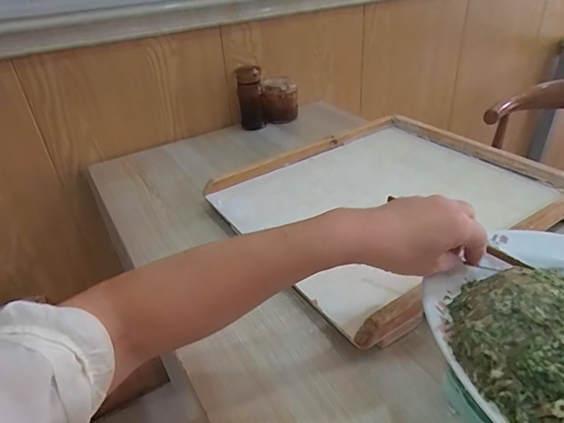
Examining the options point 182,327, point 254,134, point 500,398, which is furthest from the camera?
point 254,134

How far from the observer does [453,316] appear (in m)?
0.333

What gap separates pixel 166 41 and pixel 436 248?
2.189ft

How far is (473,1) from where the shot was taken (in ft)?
3.991

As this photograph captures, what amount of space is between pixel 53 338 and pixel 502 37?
5.023ft

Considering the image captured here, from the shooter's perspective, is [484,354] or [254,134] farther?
[254,134]

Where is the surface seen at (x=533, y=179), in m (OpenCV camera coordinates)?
(0.391, -0.049, 0.639)

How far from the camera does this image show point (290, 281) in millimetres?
338

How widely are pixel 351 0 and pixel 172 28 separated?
444 mm

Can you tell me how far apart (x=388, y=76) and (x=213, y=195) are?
775mm

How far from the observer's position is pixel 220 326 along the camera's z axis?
1.122 ft

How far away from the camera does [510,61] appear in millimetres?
1413

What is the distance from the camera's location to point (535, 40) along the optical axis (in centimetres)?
144.2

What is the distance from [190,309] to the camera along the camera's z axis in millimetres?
313

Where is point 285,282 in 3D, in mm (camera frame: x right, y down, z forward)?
(3, 58, 336)

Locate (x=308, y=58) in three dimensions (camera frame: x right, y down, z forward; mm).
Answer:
(64, -368, 1002)

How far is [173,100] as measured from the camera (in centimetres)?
94.3

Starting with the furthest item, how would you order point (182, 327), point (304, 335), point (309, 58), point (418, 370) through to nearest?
point (309, 58), point (304, 335), point (418, 370), point (182, 327)

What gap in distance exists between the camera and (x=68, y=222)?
3.029 feet

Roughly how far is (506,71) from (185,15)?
1.174m

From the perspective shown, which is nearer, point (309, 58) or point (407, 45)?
point (309, 58)

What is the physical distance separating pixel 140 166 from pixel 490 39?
117.0 centimetres

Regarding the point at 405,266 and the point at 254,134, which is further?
the point at 254,134
